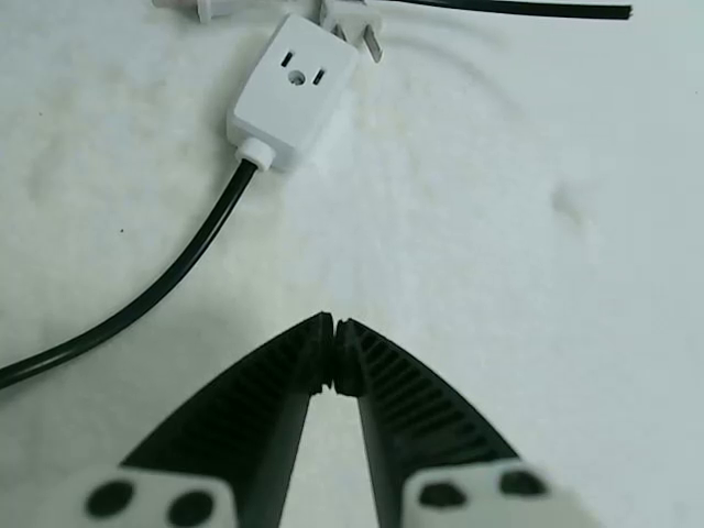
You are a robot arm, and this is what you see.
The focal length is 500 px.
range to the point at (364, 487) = 15.4 cm.
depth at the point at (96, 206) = 15.4 cm.
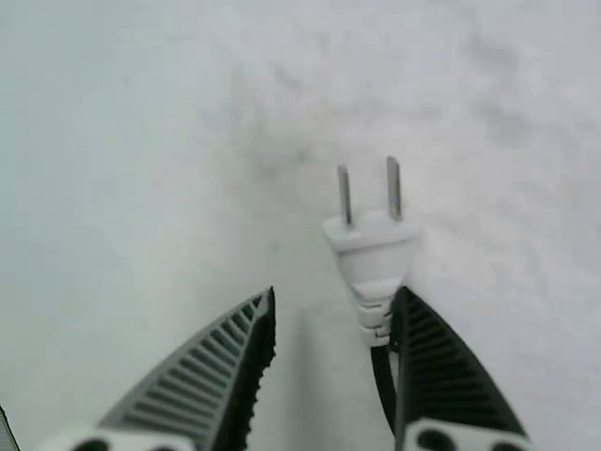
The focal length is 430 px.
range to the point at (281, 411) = 16.0 cm.
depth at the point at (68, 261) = 20.6 cm.
